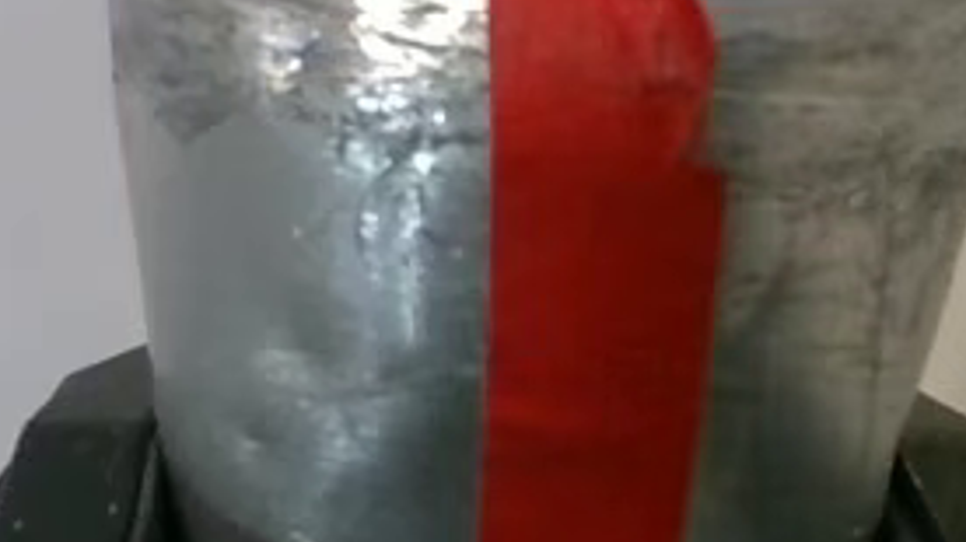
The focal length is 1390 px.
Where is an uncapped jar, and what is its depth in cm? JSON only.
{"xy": [554, 470], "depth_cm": 6.2}
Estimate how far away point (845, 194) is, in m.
0.060
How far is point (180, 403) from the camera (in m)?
0.071
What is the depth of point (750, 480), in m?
0.063
